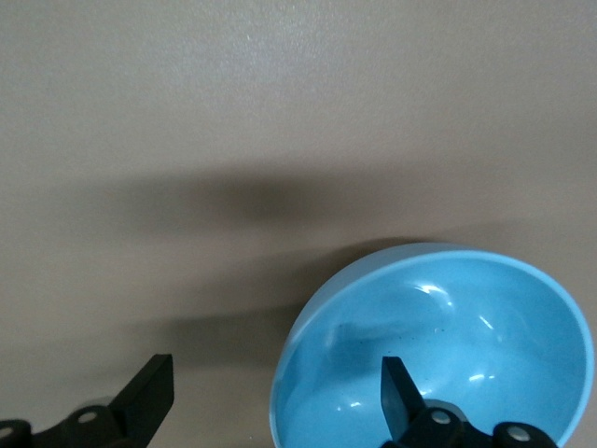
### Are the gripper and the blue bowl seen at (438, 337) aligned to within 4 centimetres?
no

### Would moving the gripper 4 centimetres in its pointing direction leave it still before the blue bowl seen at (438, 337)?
no

